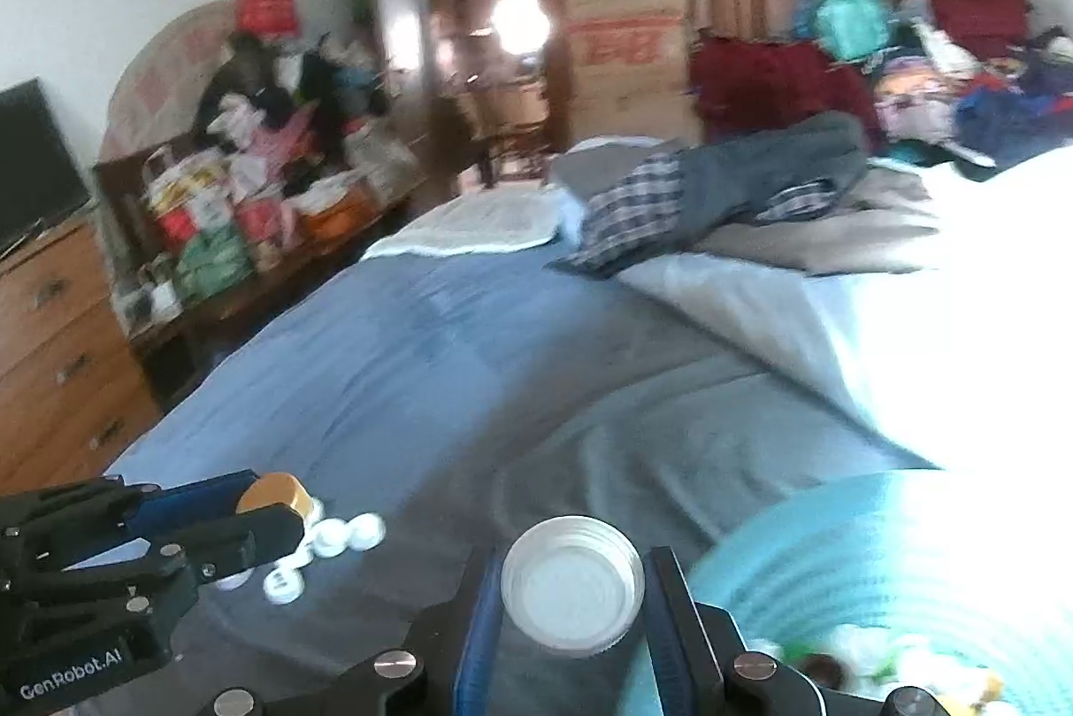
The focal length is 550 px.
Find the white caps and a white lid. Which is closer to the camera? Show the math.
White caps: at (328, 539), depth ≈ 41.6 cm
White lid: at (571, 588), depth ≈ 11.1 cm
Depths: 11.1 < 41.6
Answer: white lid
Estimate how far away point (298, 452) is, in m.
0.532
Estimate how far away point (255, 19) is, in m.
1.290
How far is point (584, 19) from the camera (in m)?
1.432
